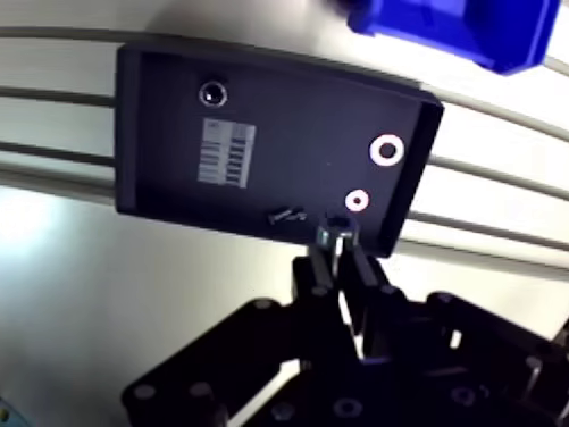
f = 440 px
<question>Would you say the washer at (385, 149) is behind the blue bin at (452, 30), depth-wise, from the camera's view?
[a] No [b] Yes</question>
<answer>b</answer>
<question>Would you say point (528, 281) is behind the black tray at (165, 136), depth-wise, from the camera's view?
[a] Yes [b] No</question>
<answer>a</answer>
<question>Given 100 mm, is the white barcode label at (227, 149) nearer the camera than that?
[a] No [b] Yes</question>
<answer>a</answer>
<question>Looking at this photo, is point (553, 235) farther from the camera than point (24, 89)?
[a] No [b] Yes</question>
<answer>b</answer>
